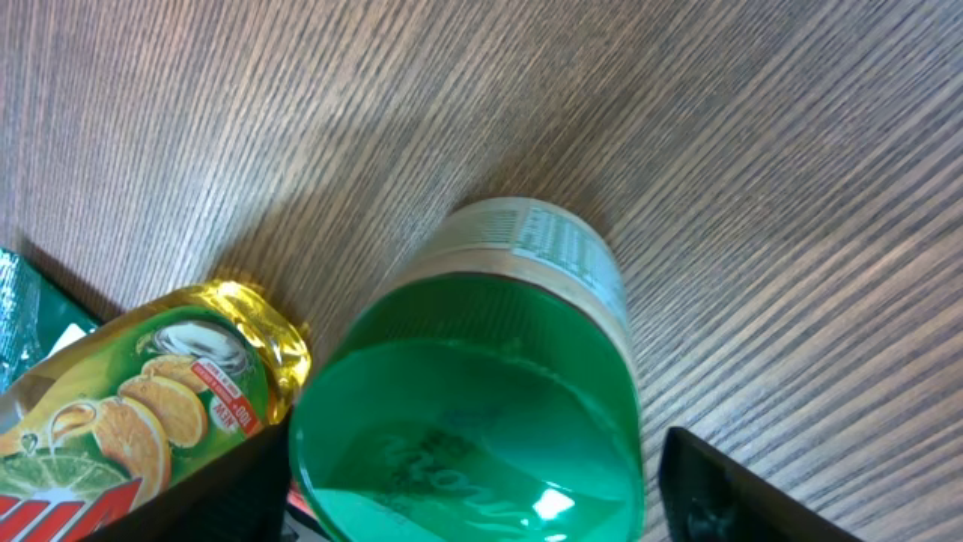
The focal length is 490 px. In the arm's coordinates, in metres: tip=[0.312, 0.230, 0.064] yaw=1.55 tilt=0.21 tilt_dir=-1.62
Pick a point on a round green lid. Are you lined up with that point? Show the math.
Round green lid: at (467, 420)
Where the gripper would land: (475, 448)
Error right in the image ≈ 0.002 m
Error up in the image ≈ 0.019 m
Image right, in the arm's axes = (cos(yaw), sin(yaw)) = (cos(1.55), sin(1.55)) = (0.021, 1.000)
Image up, in the arm's axes = (-sin(yaw), cos(yaw)) = (-1.000, 0.021)
Move = error right × image right + error up × image up = 0.002 × (0.021, 1.000) + 0.019 × (-1.000, 0.021) = (-0.019, 0.002) m
Target = tip + move = (0.312, 0.230) + (-0.019, 0.002) = (0.293, 0.232) m
Length of the move = √((-0.019)² + 0.002²) = 0.019 m
Lined up (within 0.02 m)? 0.019 < 0.02, so yes
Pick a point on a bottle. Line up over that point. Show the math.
Bottle: at (172, 384)
Where the gripper would land: (475, 448)
Error right in the image ≈ -0.097 m
Error up in the image ≈ -0.019 m, after correcting for the viewing angle (in raw pixels, the point is above the landing spot)
Image right, in the arm's axes = (cos(yaw), sin(yaw)) = (cos(1.55), sin(1.55)) = (0.021, 1.000)
Image up, in the arm's axes = (-sin(yaw), cos(yaw)) = (-1.000, 0.021)
Move = error right × image right + error up × image up = -0.097 × (0.021, 1.000) + (-0.019) × (-1.000, 0.021) = (0.017, -0.097) m
Target = tip + move = (0.312, 0.230) + (0.017, -0.097) = (0.329, 0.133) m
Length of the move = √(0.017² + (-0.097)²) = 0.098 m
Lined up to begin with (within 0.02 m)? 0.098 ≥ 0.02, so no
